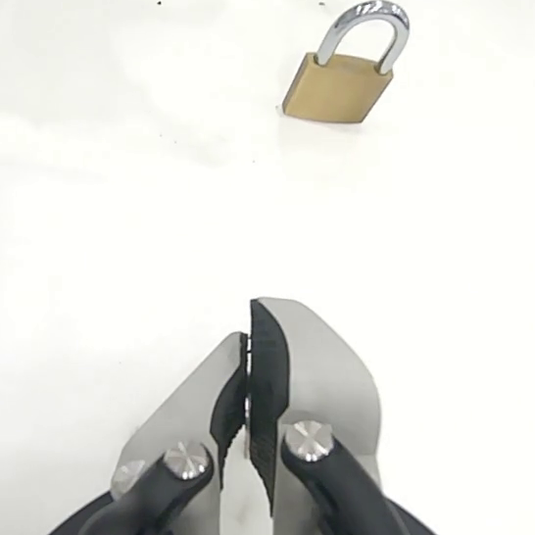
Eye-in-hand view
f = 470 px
3D distance between the padlock seen at (334, 89) and the silver shackle seen at (369, 10) (centimetres)	3.8
measured depth of the silver shackle (centimetres)	18.9
longest side of the padlock (centimetres)	5.8
the padlock camera depth (centimetres)	22.2
